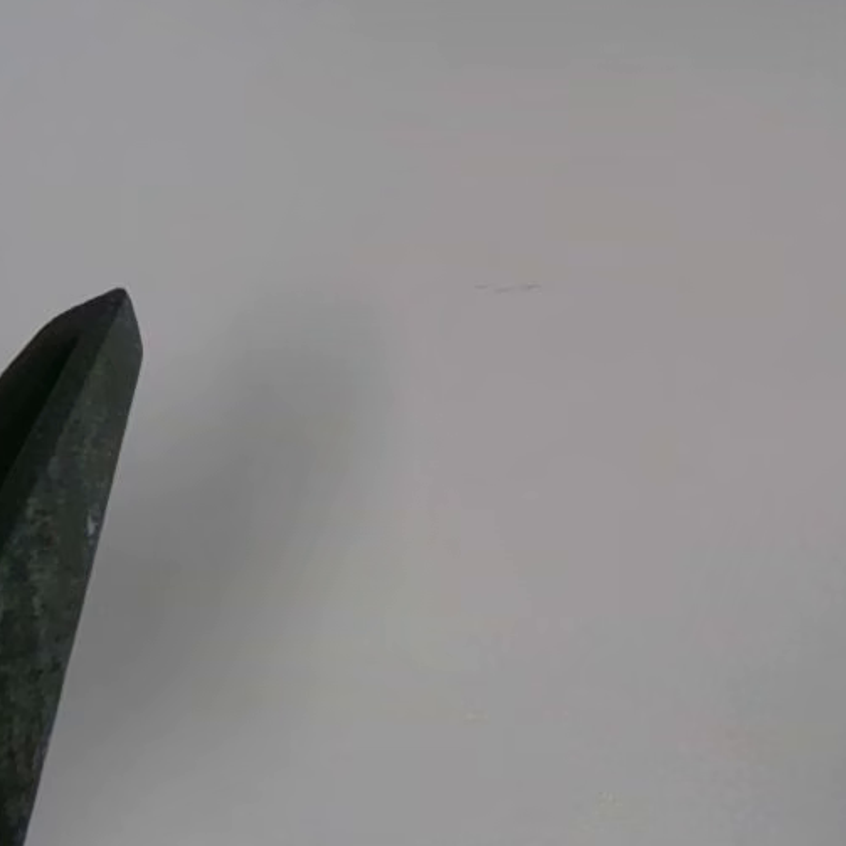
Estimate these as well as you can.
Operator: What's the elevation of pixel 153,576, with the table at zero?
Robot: approx. 0.0 centimetres
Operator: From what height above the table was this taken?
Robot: approx. 26.6 centimetres
